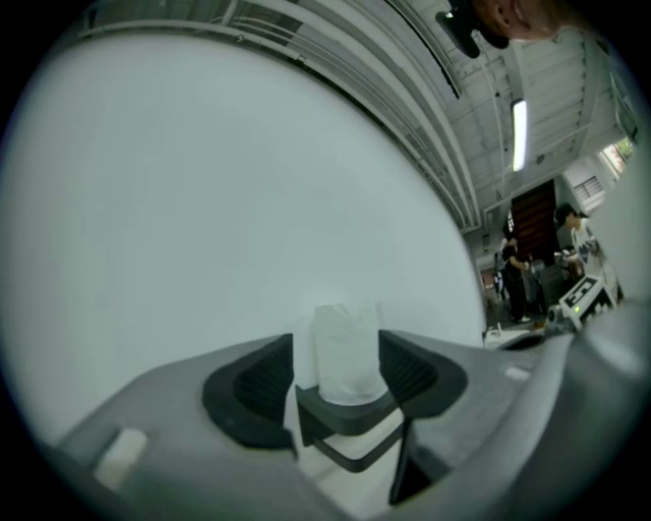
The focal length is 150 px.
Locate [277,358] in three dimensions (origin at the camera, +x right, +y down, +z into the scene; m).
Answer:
(-0.034, 0.065, 0.086)

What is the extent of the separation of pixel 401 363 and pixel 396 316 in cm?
28.3

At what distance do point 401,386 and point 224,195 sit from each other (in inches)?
10.22

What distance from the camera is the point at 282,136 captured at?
261mm

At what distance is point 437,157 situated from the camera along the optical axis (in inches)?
54.27

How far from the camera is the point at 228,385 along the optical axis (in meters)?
0.046

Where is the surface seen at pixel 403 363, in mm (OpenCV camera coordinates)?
(45, 64, 77)

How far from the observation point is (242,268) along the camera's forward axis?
0.164 meters

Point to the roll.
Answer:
(345, 350)

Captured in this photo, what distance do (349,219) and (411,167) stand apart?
1382 mm

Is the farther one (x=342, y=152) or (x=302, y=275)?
(x=342, y=152)

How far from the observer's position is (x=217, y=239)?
151mm

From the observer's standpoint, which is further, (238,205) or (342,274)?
(342,274)

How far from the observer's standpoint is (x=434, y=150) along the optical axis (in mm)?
1299

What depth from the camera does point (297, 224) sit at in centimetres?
23.0

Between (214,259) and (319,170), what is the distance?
270 mm

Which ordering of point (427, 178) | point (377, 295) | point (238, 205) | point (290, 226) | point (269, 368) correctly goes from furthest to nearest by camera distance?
point (427, 178) → point (377, 295) → point (290, 226) → point (238, 205) → point (269, 368)

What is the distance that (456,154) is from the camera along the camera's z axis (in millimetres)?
1272
